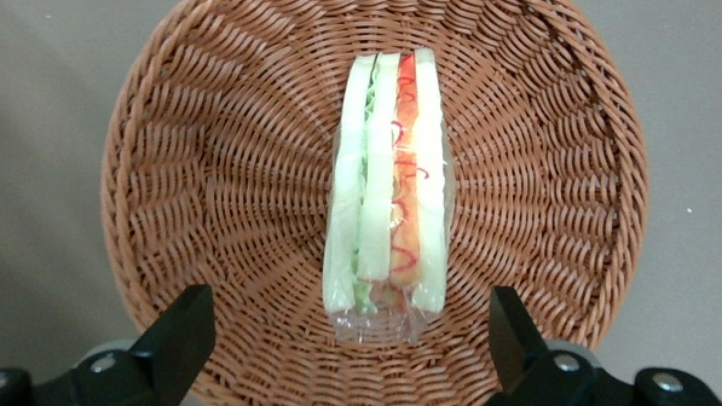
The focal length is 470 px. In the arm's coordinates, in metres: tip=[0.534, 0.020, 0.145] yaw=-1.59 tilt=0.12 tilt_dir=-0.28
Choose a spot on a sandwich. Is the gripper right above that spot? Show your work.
Sandwich: at (390, 197)
Where the gripper would land: (357, 277)
Gap right in the image ≈ 0.013 m
Gap up in the image ≈ 0.026 m
Image right, in the arm's axes = (cos(yaw), sin(yaw)) = (cos(-1.59), sin(-1.59)) = (-0.019, -1.000)
Image up, in the arm's axes = (-sin(yaw), cos(yaw)) = (1.000, -0.019)
Move = gap right × image right + gap up × image up = 0.013 × (-0.019, -1.000) + 0.026 × (1.000, -0.019) = (0.026, -0.013) m
Goal = tip + move = (0.534, 0.020) + (0.026, -0.013) = (0.560, 0.007) m
Distance to move = √(0.026² + (-0.013)²) = 0.029 m
Lined up (within 0.02 m)? 0.029 ≥ 0.02, so no
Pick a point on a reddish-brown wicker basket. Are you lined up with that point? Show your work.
Reddish-brown wicker basket: at (219, 150)
Where the gripper would land: (357, 277)
Gap right in the image ≈ -0.088 m
Gap up in the image ≈ 0.042 m
Image right, in the arm's axes = (cos(yaw), sin(yaw)) = (cos(-1.59), sin(-1.59)) = (-0.019, -1.000)
Image up, in the arm's axes = (-sin(yaw), cos(yaw)) = (1.000, -0.019)
Move = gap right × image right + gap up × image up = -0.088 × (-0.019, -1.000) + 0.042 × (1.000, -0.019) = (0.044, 0.087) m
Goal = tip + move = (0.534, 0.020) + (0.044, 0.087) = (0.578, 0.107) m
Distance to move = √(0.044² + 0.087²) = 0.097 m
Lined up (within 0.02 m)? 0.097 ≥ 0.02, so no
